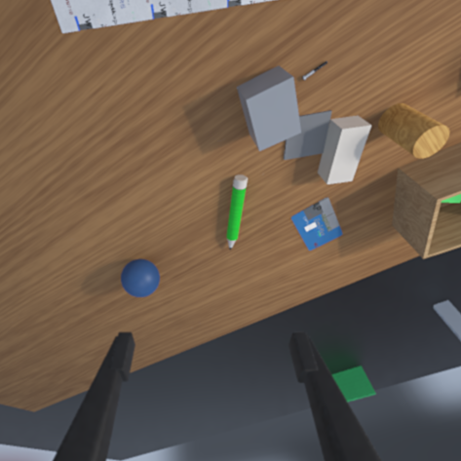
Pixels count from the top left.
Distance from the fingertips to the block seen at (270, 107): 22.4 cm.
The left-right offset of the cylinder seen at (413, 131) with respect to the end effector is 20.1 cm right.
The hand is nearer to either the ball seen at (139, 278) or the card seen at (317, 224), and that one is the ball.
